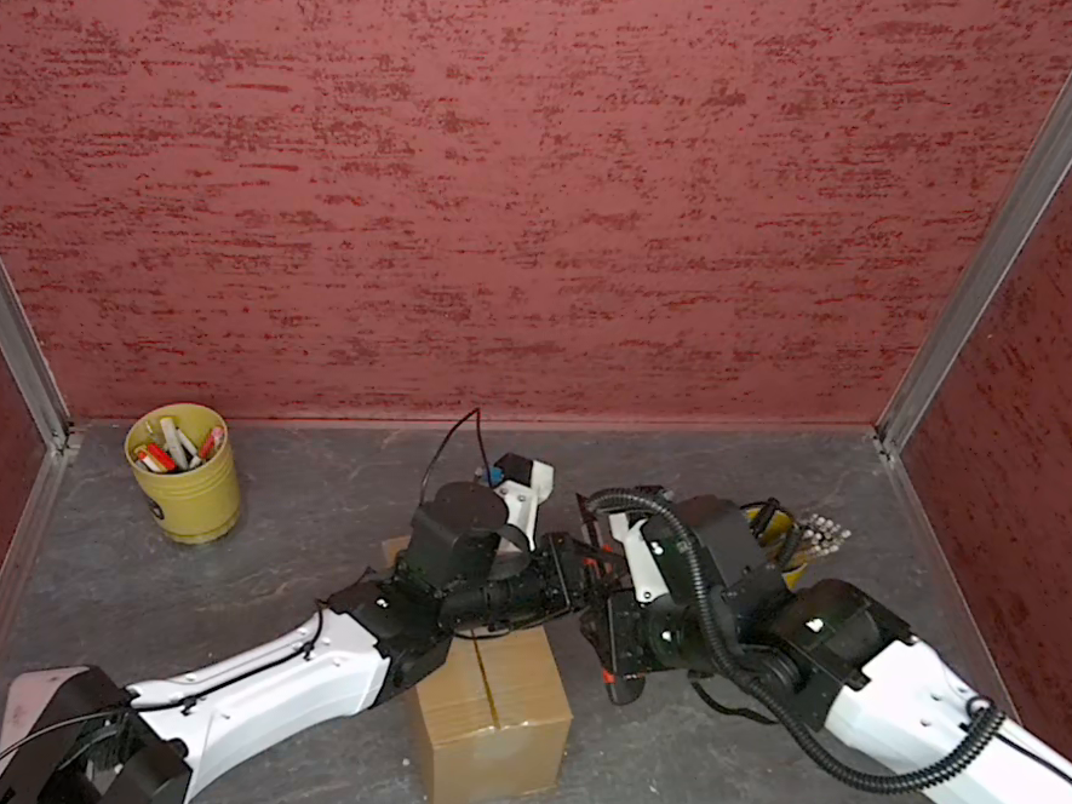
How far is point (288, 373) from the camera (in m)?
1.198
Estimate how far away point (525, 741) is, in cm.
78.0
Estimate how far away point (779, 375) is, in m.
1.198
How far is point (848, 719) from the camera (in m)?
0.511
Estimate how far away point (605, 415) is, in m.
1.259
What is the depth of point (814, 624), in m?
0.531
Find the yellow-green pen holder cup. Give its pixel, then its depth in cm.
(195, 498), 100.2 cm
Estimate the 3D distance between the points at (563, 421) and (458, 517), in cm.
67.1
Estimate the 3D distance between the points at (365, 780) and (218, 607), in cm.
28.3
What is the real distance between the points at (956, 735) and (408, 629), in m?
0.345
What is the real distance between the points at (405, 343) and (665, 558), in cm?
64.3
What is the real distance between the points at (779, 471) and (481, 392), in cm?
42.0
